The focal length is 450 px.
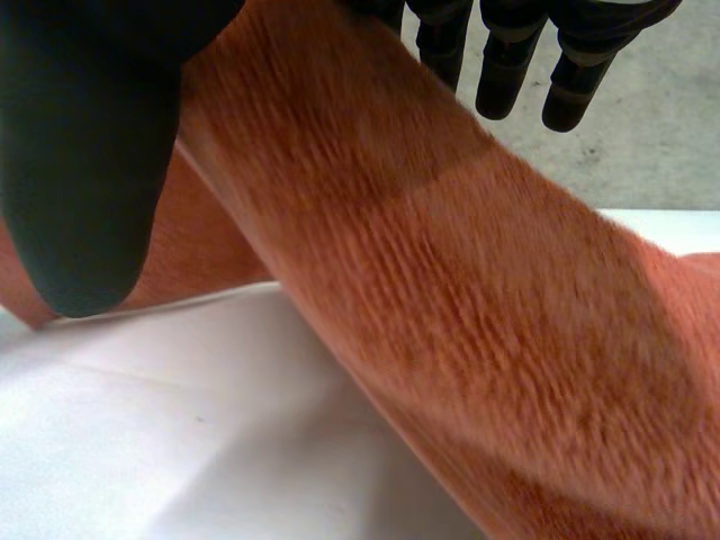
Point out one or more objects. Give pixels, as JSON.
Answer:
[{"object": "towel", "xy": [473, 305]}]

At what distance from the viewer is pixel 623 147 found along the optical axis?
0.579 metres

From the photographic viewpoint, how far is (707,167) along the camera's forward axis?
554 millimetres

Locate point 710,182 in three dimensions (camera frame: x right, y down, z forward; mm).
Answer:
(450, -106, 557)

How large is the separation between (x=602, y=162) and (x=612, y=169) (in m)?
0.016

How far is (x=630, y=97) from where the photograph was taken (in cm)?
56.0

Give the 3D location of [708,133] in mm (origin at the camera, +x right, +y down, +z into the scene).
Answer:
(436, -165, 543)

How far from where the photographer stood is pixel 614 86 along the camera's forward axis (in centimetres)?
56.2

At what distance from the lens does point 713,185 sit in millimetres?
557

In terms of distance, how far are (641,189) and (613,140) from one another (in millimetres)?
76

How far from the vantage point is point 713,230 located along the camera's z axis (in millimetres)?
459

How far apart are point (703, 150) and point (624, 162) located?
0.282 ft

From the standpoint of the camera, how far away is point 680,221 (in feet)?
1.657

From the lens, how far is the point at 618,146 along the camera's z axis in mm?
580
